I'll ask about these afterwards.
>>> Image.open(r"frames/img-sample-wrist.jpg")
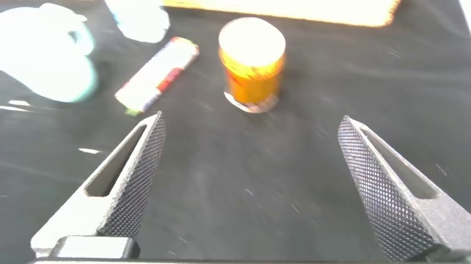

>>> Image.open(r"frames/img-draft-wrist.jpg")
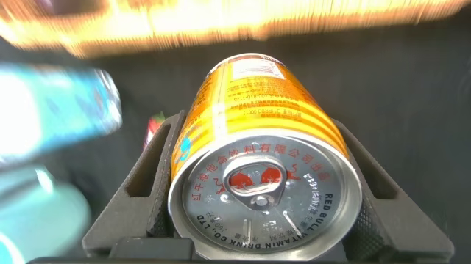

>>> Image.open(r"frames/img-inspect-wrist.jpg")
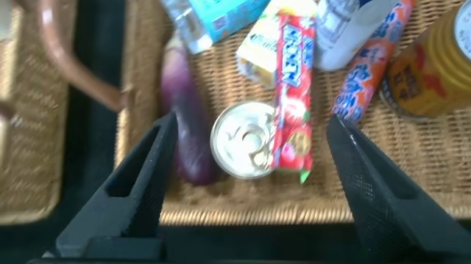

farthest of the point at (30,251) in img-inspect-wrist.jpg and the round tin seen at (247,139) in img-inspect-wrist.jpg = The point at (30,251) in img-inspect-wrist.jpg.
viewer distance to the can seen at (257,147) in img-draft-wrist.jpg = 8 cm.
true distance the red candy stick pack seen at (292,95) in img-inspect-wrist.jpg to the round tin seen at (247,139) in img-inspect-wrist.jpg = 5 cm.
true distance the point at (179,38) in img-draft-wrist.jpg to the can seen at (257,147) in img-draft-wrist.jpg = 17 cm.
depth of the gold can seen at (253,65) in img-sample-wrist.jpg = 23 cm.
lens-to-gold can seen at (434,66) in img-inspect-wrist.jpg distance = 16 cm.
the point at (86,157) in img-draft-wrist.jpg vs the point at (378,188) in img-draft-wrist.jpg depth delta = 19 cm.
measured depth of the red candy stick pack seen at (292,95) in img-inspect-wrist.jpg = 18 cm.
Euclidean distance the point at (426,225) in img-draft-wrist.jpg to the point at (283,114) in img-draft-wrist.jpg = 6 cm.
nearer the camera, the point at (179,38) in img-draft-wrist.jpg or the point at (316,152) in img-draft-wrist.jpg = The point at (316,152) in img-draft-wrist.jpg.
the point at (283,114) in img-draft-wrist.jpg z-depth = 8 cm.
